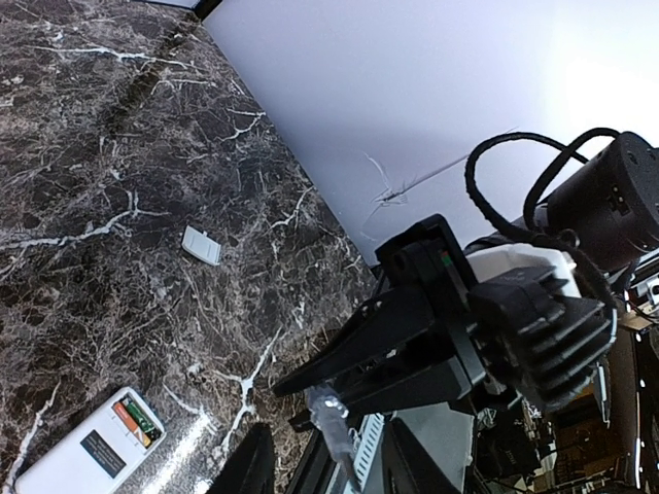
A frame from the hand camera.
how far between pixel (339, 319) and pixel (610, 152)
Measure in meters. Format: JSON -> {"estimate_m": 0.473}
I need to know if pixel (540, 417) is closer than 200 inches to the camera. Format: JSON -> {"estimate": true}
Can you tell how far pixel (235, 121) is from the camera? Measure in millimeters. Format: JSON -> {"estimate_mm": 556}
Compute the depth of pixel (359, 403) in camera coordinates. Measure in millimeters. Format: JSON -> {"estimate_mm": 139}
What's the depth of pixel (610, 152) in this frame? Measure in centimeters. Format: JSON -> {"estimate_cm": 12.1}
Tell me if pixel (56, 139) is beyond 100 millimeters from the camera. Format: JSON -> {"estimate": true}
